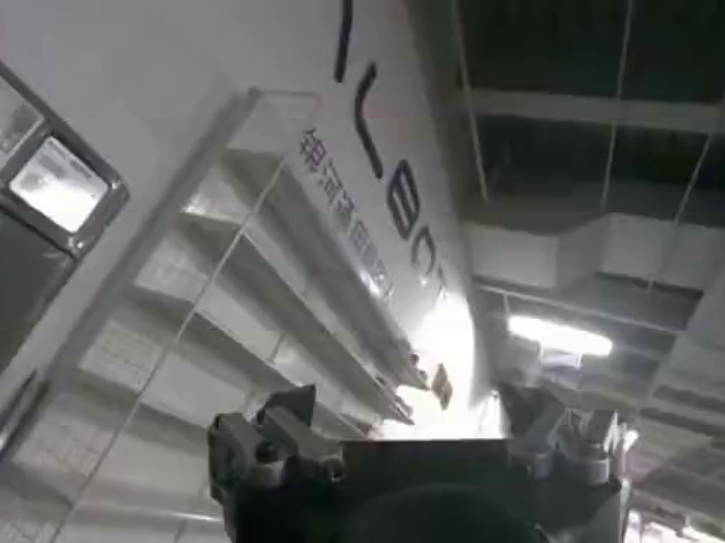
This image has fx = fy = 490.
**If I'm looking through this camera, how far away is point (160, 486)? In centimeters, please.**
Looks like 236.7 centimeters.

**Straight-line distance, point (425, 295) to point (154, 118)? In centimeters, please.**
They're about 342.0 centimeters apart.

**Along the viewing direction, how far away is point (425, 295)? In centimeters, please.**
486.2 centimeters or so.

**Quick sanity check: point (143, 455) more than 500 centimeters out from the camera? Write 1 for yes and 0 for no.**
0

